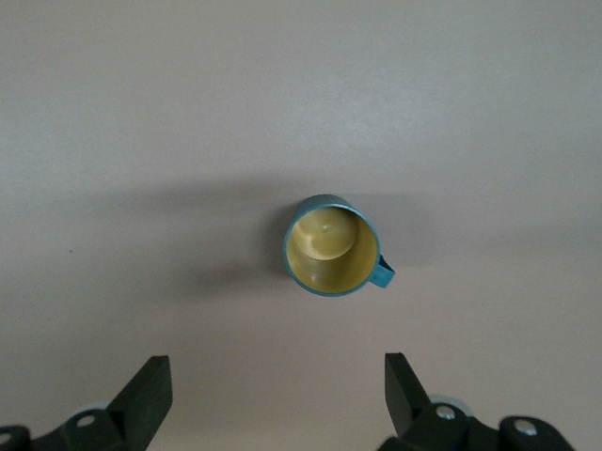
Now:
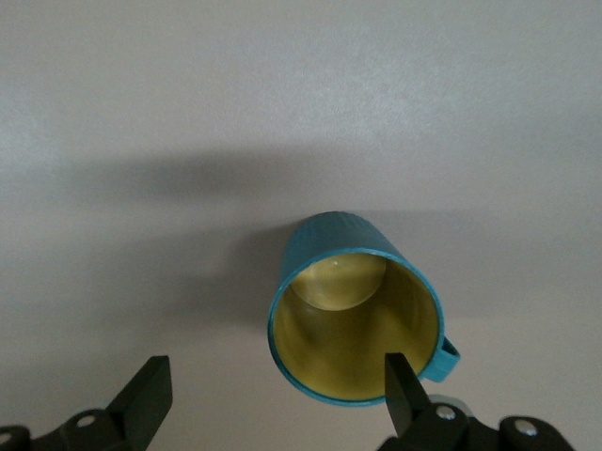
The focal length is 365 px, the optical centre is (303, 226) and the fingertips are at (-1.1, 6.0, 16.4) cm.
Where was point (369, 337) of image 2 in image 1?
[345, 267]
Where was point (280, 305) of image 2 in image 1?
[289, 250]
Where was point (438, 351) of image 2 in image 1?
[377, 265]
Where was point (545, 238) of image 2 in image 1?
[464, 211]
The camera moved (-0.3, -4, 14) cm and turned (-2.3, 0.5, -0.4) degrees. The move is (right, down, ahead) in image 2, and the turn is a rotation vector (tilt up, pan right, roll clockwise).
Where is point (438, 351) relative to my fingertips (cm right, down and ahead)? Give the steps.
Same point in image 1: (377, 265)
Lens distortion: small
Without the rotation = (377, 265) rotated by (2.3, -0.5, 0.4) degrees = (373, 251)
Disparity in y = 251 - 351 = -100 px
Pixels from centre = 251 - 226 = 25 px
Depth = (focal length * move down - pixels from centre * move ahead) / disparity = (365 * (-4) - 25 * 14) / (-100) = (-1460 - 350) / (-100) = -1810 / (-100) = 18.1 cm
Right of the camera = (x - centre x) * depth / focal length = (438 - 303) * 18.1 / 365 = 6.7 cm
Down from the camera = (y - centre y) * depth / focal length = (351 - 226) * 18.1 / 365 = 6.2 cm
Offset = (right, down, depth) - fingertips = (6.7, 6.2, 18.1) - (-1.1, 6.0, 16.4) = (7.8, 0.2, 1.7) cm
Between the fingers? no
